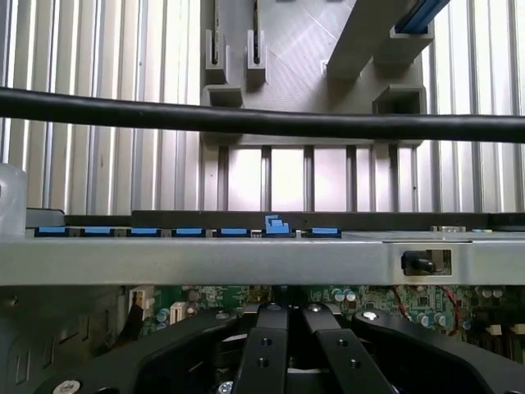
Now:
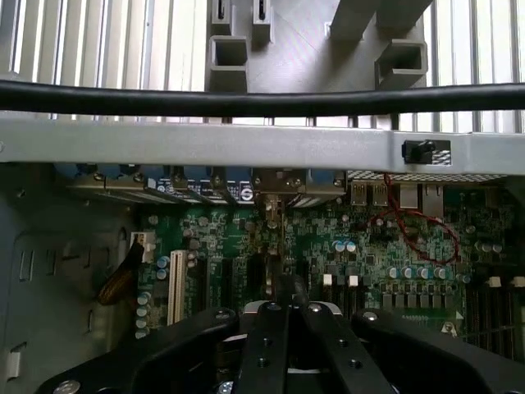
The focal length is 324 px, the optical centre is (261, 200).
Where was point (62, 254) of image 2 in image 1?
[60, 339]
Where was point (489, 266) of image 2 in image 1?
[489, 310]
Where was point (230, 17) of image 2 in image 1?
[224, 60]
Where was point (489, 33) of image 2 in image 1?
[488, 67]
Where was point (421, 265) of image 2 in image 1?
[421, 311]
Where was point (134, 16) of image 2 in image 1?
[125, 58]
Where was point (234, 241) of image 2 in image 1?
[233, 292]
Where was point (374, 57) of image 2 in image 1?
[372, 96]
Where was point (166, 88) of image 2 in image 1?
[160, 132]
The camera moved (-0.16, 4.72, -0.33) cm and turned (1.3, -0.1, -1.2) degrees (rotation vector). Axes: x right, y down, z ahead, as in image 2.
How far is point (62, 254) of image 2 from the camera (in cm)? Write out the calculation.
Same point in image 1: (60, 339)
Lens distortion: small
Without the rotation = (60, 339) rotated by (-1.3, 0.1, 1.2) degrees = (56, 343)
Shift in y = 343 − 254 = 89 px
Pixels from centre = 343 − 200 = 143 px
Depth = (focal length × move down − pixels from centre × move ahead) ÷ shift = (324 × 4.72 − 143 × (-0.33)) ÷ 89 = (1529.28 − (-47.19)) ÷ 89 = 1576.47 ÷ 89 = 17.7 cm
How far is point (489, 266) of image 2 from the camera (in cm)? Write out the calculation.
Same point in image 1: (489, 310)
Lens distortion: small
Without the rotation = (489, 310) rotated by (-1.3, 0.1, 1.2) degrees = (489, 323)
Shift in y = 323 − 266 = 57 px
Pixels from centre = 323 − 200 = 123 px
Depth = (focal length × move down − pixels from centre × move ahead) ÷ shift = (324 × 4.72 − 123 × (-0.33)) ÷ 57 = (1529.28 − (-40.59)) ÷ 57 = 1569.87 ÷ 57 = 27.5 cm
